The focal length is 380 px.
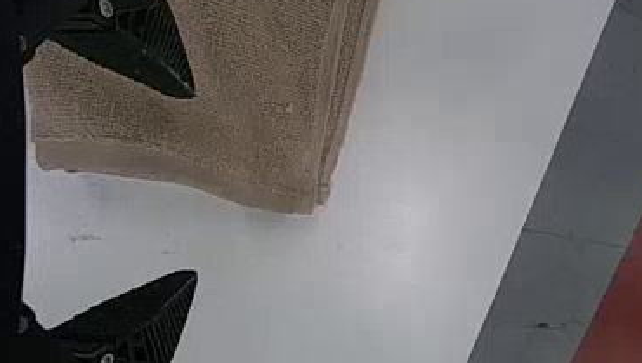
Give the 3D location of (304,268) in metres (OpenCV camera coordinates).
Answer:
(-0.011, 0.062, 0.270)

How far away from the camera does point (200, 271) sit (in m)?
0.251

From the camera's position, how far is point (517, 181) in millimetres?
296

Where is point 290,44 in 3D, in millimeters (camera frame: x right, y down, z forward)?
(-17, -78, 215)

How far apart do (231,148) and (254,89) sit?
36mm

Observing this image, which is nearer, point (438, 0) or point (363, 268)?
point (438, 0)

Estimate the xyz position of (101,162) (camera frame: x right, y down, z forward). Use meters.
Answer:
(-0.110, -0.010, 0.193)

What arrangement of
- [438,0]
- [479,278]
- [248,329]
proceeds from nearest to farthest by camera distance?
[438,0] < [248,329] < [479,278]

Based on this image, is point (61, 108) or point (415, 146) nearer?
point (61, 108)

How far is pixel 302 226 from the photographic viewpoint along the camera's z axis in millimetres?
260

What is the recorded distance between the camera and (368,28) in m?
0.220

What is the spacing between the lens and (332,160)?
0.239 metres

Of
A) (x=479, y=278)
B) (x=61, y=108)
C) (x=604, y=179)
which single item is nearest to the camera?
(x=61, y=108)

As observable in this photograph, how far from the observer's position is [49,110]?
0.185 m

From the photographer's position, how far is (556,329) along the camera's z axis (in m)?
1.596

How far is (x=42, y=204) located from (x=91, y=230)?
0.028m

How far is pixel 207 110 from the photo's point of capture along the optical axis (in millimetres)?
210

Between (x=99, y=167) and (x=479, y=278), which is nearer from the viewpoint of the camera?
(x=99, y=167)

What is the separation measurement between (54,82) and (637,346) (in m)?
2.533

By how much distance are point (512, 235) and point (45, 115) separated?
1.078 ft

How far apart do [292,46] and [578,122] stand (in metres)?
1.436

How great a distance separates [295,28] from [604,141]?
1.576 metres

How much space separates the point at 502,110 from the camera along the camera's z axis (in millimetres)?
273
